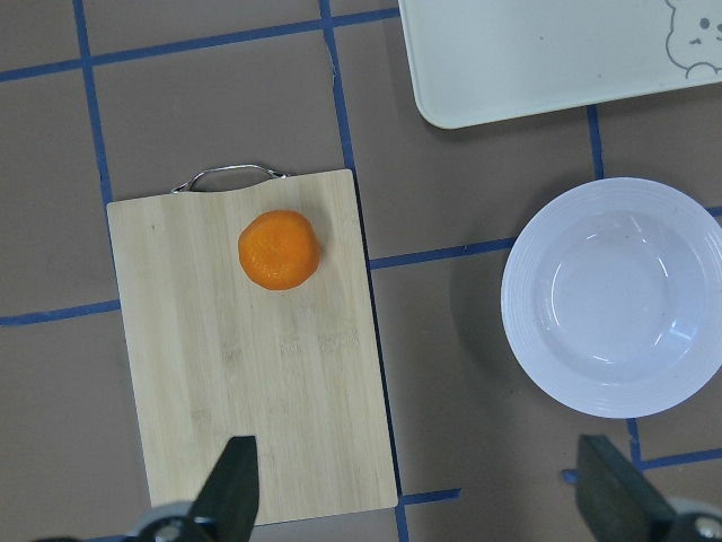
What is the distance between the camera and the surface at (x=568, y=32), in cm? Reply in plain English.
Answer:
50.7 centimeters, roughly.
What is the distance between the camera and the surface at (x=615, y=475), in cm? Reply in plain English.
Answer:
12.4 centimeters, roughly.
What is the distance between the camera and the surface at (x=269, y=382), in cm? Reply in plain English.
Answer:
52.1 centimeters, roughly.
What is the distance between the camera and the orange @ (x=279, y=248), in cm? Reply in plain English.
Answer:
44.7 centimeters, roughly.
